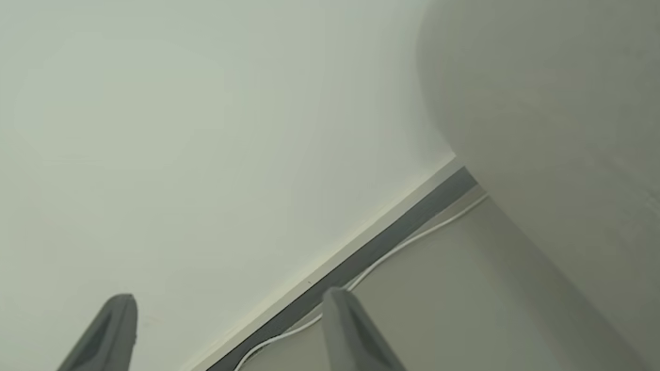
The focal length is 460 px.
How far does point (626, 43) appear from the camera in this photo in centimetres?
27.1

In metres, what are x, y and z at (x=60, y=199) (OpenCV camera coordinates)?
(-0.392, 0.013, 0.625)

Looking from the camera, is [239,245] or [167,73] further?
[239,245]

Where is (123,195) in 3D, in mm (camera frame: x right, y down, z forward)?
(-302, 10, 651)

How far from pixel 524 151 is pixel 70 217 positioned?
23.64 inches

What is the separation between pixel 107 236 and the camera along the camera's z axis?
0.68 m

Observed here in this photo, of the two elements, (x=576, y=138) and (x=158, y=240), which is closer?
(x=576, y=138)

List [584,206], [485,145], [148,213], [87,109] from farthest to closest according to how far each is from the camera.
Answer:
[148,213] > [87,109] > [485,145] > [584,206]

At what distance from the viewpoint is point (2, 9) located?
49.7 cm

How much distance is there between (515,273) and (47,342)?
78.2cm

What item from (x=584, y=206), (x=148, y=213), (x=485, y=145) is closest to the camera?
(x=584, y=206)

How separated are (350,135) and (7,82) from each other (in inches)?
18.20

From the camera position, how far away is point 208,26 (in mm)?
577

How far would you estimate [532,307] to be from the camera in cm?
61.2

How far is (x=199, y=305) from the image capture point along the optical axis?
799 millimetres

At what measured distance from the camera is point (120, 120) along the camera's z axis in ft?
1.96

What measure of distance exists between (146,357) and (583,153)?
2.677 feet

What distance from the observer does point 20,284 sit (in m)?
0.68

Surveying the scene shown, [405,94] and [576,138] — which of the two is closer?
[576,138]

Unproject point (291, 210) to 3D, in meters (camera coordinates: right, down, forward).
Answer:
(-0.061, 0.039, 0.746)

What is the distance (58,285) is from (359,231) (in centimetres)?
51.7

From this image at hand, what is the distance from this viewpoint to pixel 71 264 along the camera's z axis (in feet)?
2.24

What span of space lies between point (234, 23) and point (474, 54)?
1.020 ft
